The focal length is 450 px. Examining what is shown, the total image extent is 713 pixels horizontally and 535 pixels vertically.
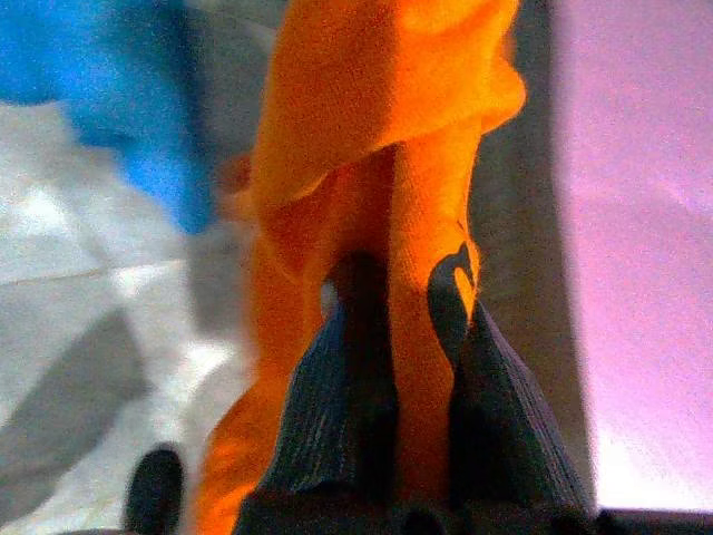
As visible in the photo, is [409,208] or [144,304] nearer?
[409,208]

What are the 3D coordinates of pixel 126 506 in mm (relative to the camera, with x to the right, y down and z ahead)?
(-252, 263, 496)

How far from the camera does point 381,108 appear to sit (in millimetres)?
68

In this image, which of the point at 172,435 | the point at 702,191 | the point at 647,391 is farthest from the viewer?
the point at 172,435

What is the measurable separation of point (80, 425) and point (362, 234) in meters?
0.627

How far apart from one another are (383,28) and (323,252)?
0.146ft

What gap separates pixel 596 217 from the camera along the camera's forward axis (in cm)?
34.4

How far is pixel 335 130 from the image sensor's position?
0.074 m

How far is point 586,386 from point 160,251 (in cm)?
56.5

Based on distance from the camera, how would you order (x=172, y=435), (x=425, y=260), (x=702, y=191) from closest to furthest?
1. (x=425, y=260)
2. (x=702, y=191)
3. (x=172, y=435)

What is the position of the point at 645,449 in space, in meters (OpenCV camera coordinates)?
(0.201, 0.126, 0.312)

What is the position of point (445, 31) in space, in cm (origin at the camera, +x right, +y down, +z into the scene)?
(1.3, -3.4, 6.6)

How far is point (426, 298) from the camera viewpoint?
6.1 centimetres

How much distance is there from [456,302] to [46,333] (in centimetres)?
67.0

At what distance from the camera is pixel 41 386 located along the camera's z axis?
56.6 cm

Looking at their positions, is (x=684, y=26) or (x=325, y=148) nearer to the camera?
(x=325, y=148)

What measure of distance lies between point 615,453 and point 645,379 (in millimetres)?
57

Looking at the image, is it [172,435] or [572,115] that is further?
[172,435]

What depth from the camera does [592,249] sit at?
0.336 m

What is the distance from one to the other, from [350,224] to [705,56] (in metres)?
0.509

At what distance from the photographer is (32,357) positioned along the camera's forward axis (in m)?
0.572

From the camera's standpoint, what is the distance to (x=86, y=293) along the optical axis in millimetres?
609

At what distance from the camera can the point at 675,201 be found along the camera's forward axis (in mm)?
373
